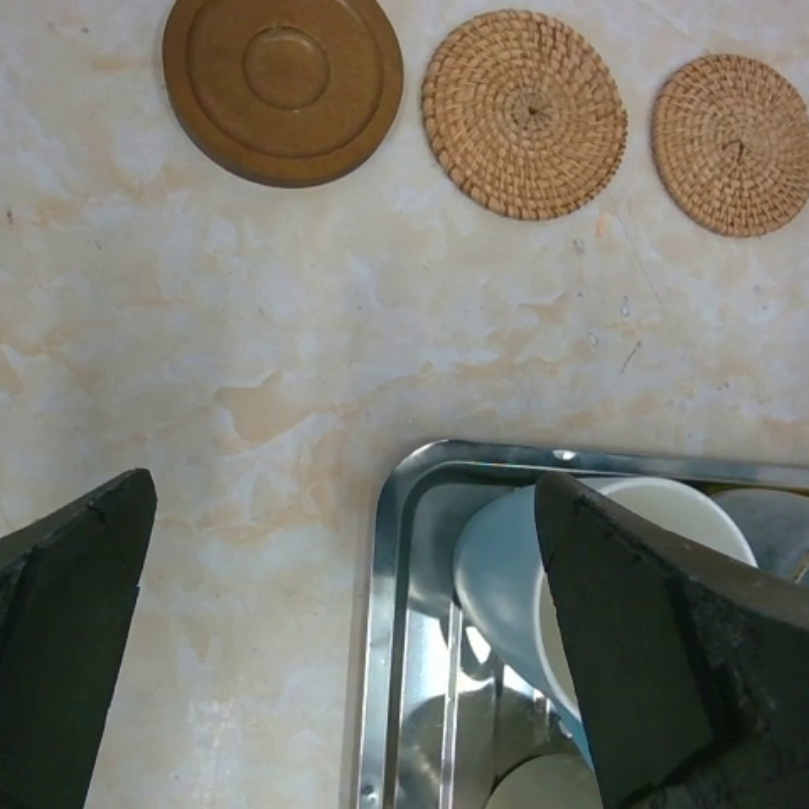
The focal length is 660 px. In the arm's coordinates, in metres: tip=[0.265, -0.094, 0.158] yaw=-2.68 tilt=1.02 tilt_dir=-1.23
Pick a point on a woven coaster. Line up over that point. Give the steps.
Woven coaster: pixel (525, 117)
Spot straight below the gripper: (287, 495)
Gap right in the image ≈ 0.114 m
Gap up in the image ≈ 0.184 m
Image right, in the arm's axes = (cos(yaw), sin(yaw)) = (cos(-2.68), sin(-2.68)) = (-0.895, -0.445)
Image up, in the arm's axes = (-sin(yaw), cos(yaw)) = (0.445, -0.895)
Move = gap right × image right + gap up × image up = 0.114 × (-0.895, -0.445) + 0.184 × (0.445, -0.895) = (-0.020, -0.215) m
Target = tip + move = (0.265, -0.094) + (-0.020, -0.215) = (0.245, -0.309) m
Distance to move = √((-0.020)² + (-0.215)²) = 0.216 m
Already lined up (within 0.02 m)? 0.216 ≥ 0.02, so no
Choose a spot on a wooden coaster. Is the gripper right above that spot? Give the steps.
Wooden coaster: pixel (285, 88)
Spot straight below the gripper: (287, 495)
Gap right in the image ≈ -0.004 m
Gap up in the image ≈ 0.184 m
Image right, in the arm's axes = (cos(yaw), sin(yaw)) = (cos(-2.68), sin(-2.68)) = (-0.895, -0.445)
Image up, in the arm's axes = (-sin(yaw), cos(yaw)) = (0.445, -0.895)
Move = gap right × image right + gap up × image up = -0.004 × (-0.895, -0.445) + 0.184 × (0.445, -0.895) = (0.085, -0.163) m
Target = tip + move = (0.265, -0.094) + (0.085, -0.163) = (0.350, -0.257) m
Distance to move = √(0.085² + (-0.163)²) = 0.184 m
Lined up (within 0.02 m)? 0.184 ≥ 0.02, so no
